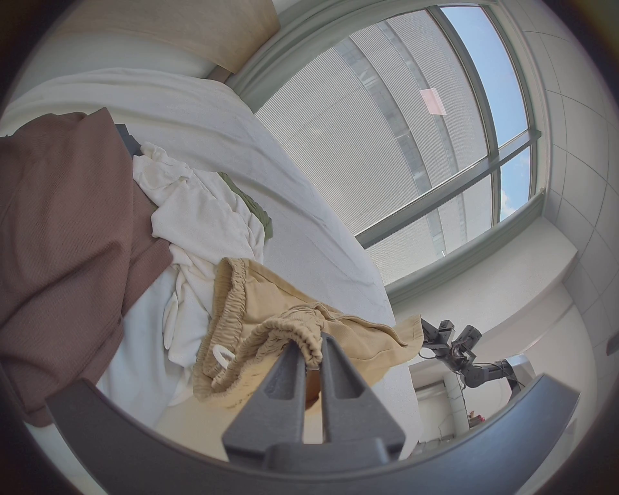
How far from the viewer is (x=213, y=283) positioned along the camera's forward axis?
0.176 metres

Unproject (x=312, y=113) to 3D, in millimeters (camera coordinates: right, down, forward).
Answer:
(21, -885, 921)

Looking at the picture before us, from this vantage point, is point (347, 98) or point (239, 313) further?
point (347, 98)

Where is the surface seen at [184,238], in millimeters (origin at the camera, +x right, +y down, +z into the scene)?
(-143, -11, 164)

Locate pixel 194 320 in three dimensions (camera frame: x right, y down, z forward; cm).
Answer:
(-11.6, 7.4, 14.0)

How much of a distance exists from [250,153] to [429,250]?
1.804 meters

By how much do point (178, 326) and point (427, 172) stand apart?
167.7 centimetres

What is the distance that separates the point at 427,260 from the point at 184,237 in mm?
2049

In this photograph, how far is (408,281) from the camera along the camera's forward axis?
164.9cm

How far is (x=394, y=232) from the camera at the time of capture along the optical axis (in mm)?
1395

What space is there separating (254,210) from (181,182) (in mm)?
146

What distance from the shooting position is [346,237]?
1.068 meters

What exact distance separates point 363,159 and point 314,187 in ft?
1.510

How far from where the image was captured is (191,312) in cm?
14.1

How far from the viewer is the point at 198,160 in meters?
0.278

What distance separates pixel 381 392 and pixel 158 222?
703mm

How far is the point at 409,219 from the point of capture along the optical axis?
1.303 metres

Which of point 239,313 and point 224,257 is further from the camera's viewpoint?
point 224,257

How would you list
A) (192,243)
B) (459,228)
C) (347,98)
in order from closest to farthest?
(192,243) → (347,98) → (459,228)

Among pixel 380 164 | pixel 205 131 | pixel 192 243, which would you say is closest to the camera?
pixel 192 243

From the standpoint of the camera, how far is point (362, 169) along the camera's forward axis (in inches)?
45.78

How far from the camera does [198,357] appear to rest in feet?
0.416

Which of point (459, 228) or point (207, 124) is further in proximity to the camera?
point (459, 228)
